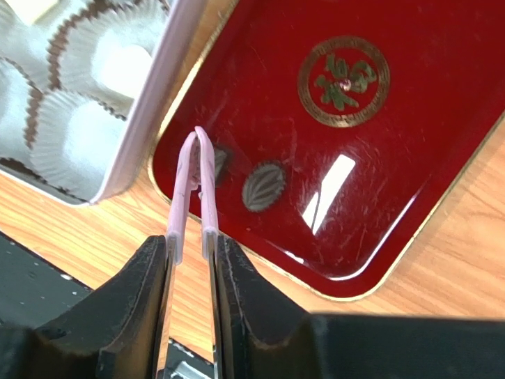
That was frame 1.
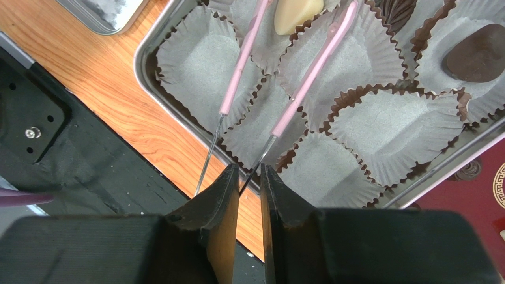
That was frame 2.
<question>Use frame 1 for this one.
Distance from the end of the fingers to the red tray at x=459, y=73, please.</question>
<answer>0.221 m</answer>
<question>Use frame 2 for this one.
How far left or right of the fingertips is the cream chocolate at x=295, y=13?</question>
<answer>right 0.029 m</answer>
